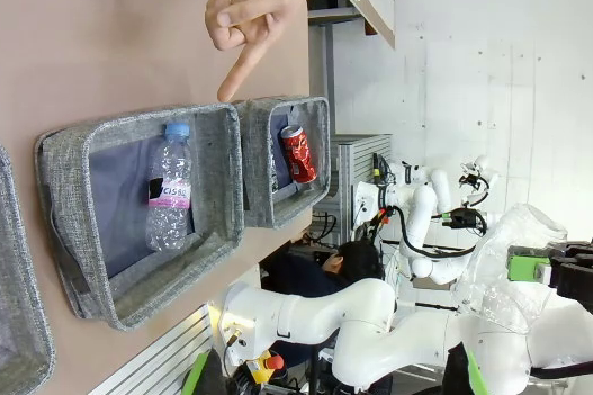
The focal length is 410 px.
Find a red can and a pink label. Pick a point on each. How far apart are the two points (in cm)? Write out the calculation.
Red can: at (303, 172), depth ≈ 89.0 cm
Pink label: at (176, 192), depth ≈ 50.1 cm
Gap in the image plane ≈ 18.4 cm
Depth gap = 89.0 - 50.1 = 38.9 cm
Straight-line distance = √(gap in the image plane² + depth gap²) = √(18.4² + 38.9²) = 43.0 cm
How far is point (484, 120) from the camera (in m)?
3.092
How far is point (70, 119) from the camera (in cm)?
38.1
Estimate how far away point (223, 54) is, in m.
0.624
